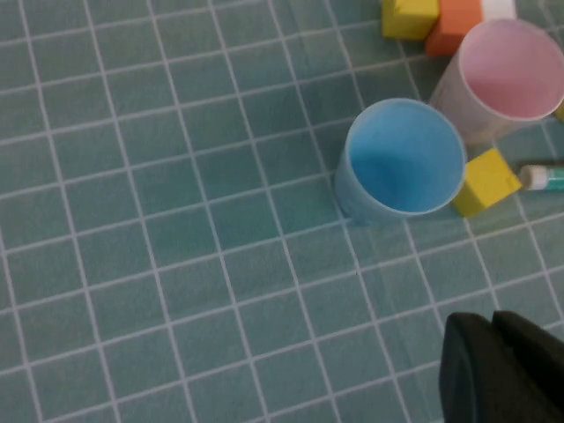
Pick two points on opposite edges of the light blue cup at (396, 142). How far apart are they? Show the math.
Real size ≈ 7.8 cm
Endpoints: (392, 98), (404, 218)
Size in pixels = √((404 - 392)² + (218 - 98)²) = 121 px
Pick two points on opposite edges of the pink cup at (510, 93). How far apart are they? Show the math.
Real size ≈ 7.6 cm
Endpoints: (464, 39), (535, 123)
Size in pixels = √((535 - 464)² + (123 - 39)²) = 110 px
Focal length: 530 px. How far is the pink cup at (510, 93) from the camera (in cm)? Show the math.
Distance = focal length · real size / size in pixels = 530 · 7.6 / 110 = 36.6 cm
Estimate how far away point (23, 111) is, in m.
0.404
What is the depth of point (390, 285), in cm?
40.0
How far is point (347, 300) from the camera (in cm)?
39.4
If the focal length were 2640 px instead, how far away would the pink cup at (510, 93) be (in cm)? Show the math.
Distance = focal length · real size / size in pixels = 2640 · 7.6 / 110 = 182.4 cm
